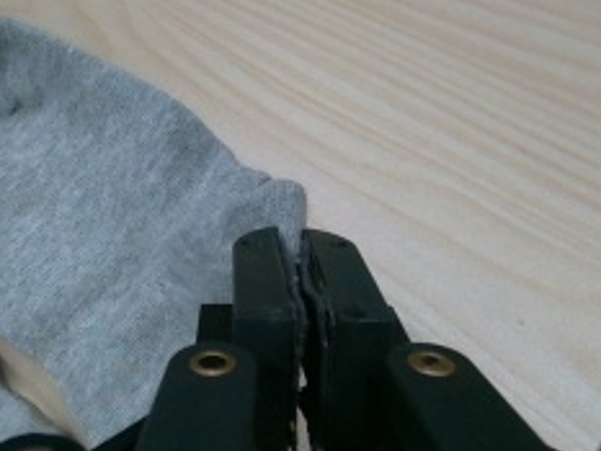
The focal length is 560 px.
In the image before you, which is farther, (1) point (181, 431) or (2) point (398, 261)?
(2) point (398, 261)

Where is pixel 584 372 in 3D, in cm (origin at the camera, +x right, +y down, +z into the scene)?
(7.7, 4.0, 16.0)

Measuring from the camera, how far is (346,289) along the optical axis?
0.083 m

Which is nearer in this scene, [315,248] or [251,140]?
[315,248]

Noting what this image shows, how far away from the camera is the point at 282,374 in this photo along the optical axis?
0.253ft

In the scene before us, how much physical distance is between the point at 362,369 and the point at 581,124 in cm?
16.8

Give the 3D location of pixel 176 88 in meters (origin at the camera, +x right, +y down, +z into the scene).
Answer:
(-0.049, -0.054, 0.219)

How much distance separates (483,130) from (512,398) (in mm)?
95

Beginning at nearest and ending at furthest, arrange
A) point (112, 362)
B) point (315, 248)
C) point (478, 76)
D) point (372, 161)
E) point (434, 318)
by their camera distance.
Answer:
point (315, 248) < point (112, 362) < point (434, 318) < point (372, 161) < point (478, 76)

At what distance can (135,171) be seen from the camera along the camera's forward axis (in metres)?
0.160

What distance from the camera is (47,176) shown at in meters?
0.159

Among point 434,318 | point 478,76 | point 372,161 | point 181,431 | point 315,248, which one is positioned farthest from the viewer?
point 478,76

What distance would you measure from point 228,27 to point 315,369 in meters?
0.192

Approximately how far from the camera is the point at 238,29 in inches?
9.32

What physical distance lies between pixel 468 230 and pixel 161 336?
102 millimetres

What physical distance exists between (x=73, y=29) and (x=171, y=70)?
55 millimetres

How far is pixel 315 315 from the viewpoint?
0.084m

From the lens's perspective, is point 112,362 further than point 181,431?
Yes

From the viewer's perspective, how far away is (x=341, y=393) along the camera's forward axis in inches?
3.01

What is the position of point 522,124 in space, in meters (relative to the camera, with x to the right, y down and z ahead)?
(0.077, -0.035, 0.208)

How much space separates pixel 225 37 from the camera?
234 mm

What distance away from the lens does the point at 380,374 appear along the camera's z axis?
7.4cm
